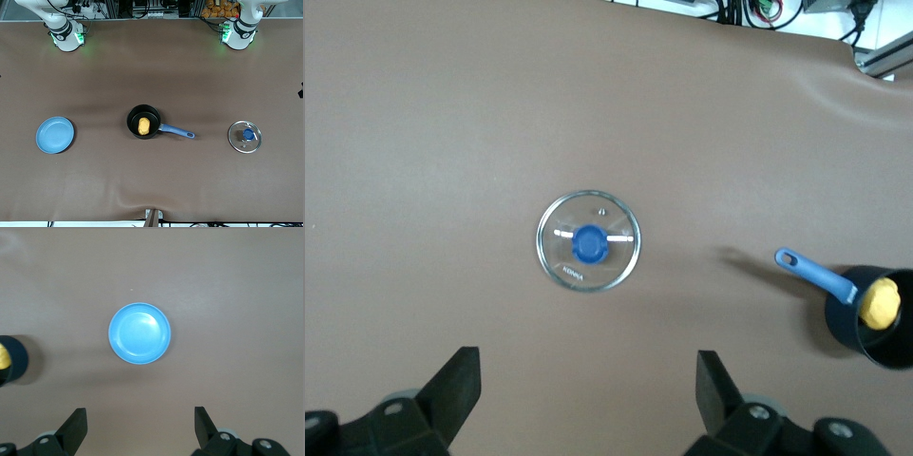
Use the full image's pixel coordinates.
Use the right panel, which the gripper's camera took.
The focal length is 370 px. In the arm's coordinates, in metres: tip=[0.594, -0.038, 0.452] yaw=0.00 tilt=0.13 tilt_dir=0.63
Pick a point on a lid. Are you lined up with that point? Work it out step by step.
Lid: pixel (587, 240)
Going straight down, the gripper lands at: (576, 267)
Offset right in the picture ≈ 0.017 m
Offset up in the picture ≈ 0.046 m
Picture right, in the arm's axes = (cos(yaw), sin(yaw)) = (cos(0.00), sin(0.00)) = (1.000, 0.000)
Picture up, in the arm's axes = (-sin(yaw), cos(yaw)) = (0.000, 1.000)
Move = offset right · picture right + offset up · picture up = 0.017 · (1.000, 0.000) + 0.046 · (0.000, 1.000) = (0.017, 0.046) m
Goal = tip + move = (0.594, -0.038) + (0.017, 0.046) = (0.611, 0.008) m
Distance to move = √(0.017² + 0.046²) = 0.049 m
Lined up (within 0.02 m)? 0.049 ≥ 0.02, so no
